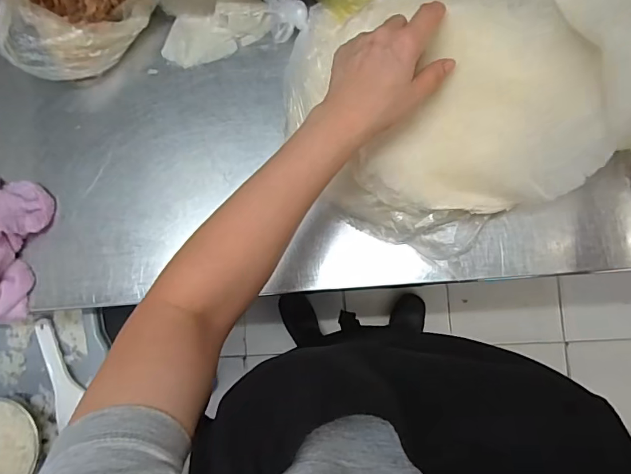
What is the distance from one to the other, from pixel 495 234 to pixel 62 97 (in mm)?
531

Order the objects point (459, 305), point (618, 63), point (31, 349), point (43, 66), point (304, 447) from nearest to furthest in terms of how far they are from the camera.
point (304, 447)
point (618, 63)
point (43, 66)
point (31, 349)
point (459, 305)

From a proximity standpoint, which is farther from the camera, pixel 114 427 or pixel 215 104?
pixel 215 104

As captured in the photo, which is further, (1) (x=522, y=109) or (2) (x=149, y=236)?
(2) (x=149, y=236)

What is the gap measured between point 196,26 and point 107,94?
5.41 inches

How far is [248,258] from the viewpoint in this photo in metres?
0.329

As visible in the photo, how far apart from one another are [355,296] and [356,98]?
1010 mm

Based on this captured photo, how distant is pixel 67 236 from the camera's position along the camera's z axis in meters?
0.522

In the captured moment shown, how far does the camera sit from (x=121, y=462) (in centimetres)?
19.8

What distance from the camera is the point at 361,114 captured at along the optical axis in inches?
13.87

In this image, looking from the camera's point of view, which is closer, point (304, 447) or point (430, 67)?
point (304, 447)

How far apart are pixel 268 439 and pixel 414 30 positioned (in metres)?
0.319

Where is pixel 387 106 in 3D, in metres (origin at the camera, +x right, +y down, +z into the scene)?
(0.058, -0.104, 0.360)

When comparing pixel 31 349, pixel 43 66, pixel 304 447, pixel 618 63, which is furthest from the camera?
pixel 31 349

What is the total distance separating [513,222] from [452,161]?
0.105 meters

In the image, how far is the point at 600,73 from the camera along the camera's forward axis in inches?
14.61

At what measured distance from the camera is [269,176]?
0.347m

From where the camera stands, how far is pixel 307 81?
455 millimetres

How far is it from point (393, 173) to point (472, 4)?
16.1 centimetres

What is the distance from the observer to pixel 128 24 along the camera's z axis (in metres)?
0.511

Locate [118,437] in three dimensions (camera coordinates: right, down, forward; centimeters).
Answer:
(-9.4, 9.5, 20.9)

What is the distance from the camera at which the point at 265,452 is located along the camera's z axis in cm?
20.0

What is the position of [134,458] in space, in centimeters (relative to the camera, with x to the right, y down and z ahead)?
(-8.2, 10.1, 20.0)
